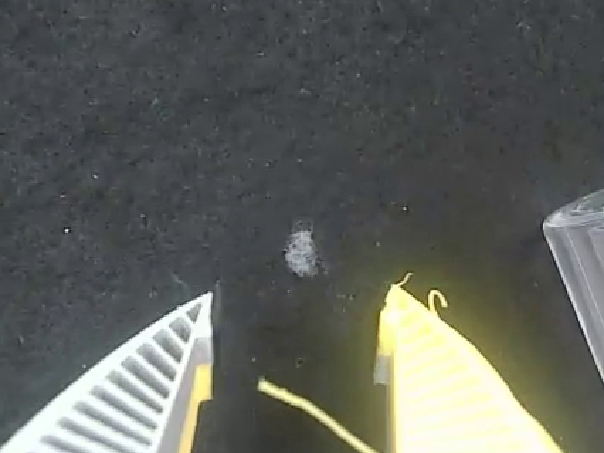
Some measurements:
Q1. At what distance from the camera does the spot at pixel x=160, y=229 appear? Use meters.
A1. Somewhere near 0.166 meters.

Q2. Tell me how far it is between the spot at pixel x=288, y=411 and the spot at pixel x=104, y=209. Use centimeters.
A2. My estimate is 7.2 centimeters.

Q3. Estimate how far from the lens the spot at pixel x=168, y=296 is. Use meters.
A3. Roughly 0.166 meters from the viewpoint.

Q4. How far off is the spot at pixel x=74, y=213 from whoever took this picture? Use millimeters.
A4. Close to 161 millimeters.

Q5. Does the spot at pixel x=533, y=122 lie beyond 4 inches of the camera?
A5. Yes

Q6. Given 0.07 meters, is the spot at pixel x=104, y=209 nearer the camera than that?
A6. No

